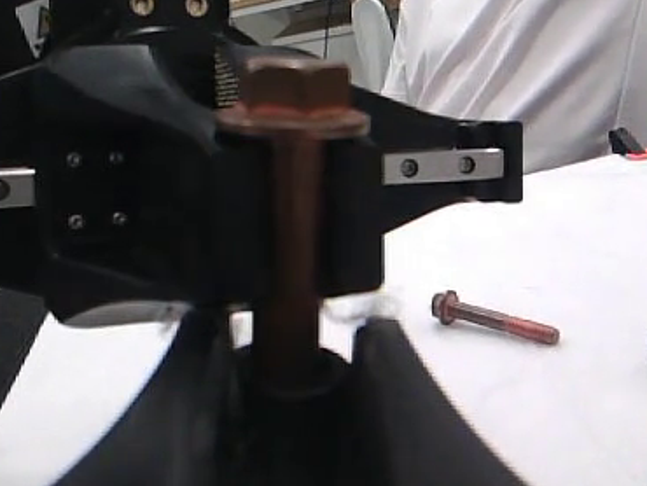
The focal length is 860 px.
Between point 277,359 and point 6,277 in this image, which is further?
point 6,277

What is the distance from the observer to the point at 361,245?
0.348 ft

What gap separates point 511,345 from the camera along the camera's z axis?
0.46 meters

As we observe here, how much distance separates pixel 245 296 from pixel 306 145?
0.065ft

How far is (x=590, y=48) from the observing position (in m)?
0.87

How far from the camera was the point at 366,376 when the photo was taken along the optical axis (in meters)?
0.10

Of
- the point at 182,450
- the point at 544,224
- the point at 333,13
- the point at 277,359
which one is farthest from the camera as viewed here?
the point at 333,13

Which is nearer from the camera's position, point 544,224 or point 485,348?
point 485,348

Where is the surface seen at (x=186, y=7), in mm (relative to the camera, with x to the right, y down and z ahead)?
(-30, -51, 182)

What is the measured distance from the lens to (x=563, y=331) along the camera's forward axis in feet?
1.52

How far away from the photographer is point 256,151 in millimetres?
100

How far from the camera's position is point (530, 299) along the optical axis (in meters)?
0.50

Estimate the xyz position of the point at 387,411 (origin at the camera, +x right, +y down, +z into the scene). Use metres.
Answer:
(0.007, 0.018, 0.095)

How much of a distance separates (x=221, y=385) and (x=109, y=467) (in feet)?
0.08

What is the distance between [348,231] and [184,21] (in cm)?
9.5

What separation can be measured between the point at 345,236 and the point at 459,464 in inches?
1.26

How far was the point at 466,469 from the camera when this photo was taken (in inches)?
3.23

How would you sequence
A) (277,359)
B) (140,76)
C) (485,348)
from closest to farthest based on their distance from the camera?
1. (277,359)
2. (140,76)
3. (485,348)

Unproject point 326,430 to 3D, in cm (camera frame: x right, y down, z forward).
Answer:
(0.0, 2.4, 11.2)

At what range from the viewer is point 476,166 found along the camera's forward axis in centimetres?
19.7

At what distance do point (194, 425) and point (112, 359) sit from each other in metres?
0.47

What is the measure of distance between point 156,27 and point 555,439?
280mm

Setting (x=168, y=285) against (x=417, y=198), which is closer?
(x=168, y=285)
